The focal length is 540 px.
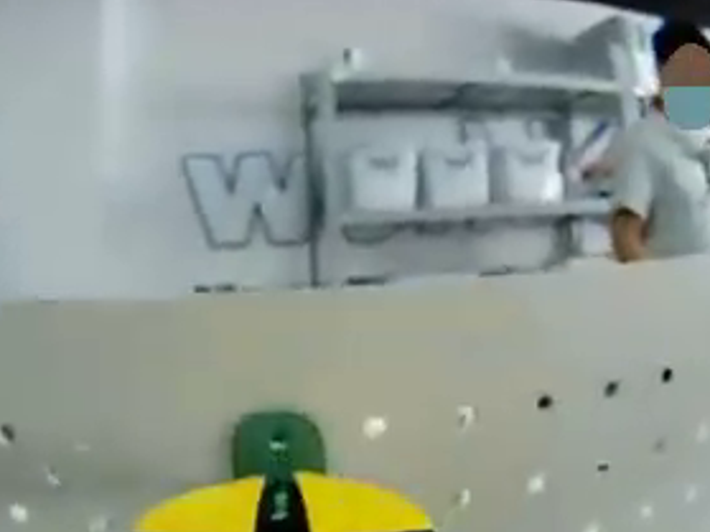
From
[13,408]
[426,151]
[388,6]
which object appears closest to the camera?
[13,408]

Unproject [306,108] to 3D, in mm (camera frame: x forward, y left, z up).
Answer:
(2593, 229, 778)

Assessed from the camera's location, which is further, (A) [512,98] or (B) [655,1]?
(B) [655,1]

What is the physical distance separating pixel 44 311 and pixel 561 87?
2.608 m

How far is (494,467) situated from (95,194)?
235.8 centimetres

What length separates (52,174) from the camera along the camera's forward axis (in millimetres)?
2106

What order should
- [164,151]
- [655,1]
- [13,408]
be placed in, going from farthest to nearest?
[655,1]
[164,151]
[13,408]

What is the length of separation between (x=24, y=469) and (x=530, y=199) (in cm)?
225.3

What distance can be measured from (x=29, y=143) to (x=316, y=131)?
1369 mm

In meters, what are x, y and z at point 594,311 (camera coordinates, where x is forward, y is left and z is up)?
(0.154, -0.074, -0.015)

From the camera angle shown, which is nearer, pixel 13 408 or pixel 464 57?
pixel 13 408

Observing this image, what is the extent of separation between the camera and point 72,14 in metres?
2.108

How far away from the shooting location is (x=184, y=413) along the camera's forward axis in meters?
0.133

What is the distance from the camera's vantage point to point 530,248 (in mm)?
2870

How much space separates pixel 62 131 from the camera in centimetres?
211.3

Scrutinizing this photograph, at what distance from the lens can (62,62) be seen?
82.84 inches

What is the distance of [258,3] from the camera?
8.305 ft

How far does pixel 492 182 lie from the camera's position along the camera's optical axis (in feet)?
7.160

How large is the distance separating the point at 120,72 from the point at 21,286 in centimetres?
115.6

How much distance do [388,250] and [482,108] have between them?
877 millimetres

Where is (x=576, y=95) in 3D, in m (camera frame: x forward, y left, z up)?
(2.478, -1.143, 0.823)

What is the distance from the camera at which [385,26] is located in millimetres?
2662

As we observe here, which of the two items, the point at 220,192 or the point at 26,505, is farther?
the point at 220,192
